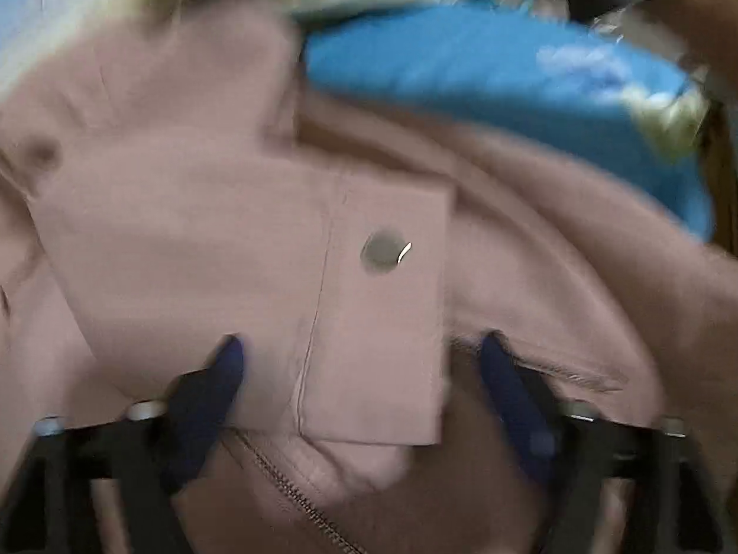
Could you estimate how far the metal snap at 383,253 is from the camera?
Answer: About 163mm
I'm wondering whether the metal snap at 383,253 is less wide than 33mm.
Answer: Yes
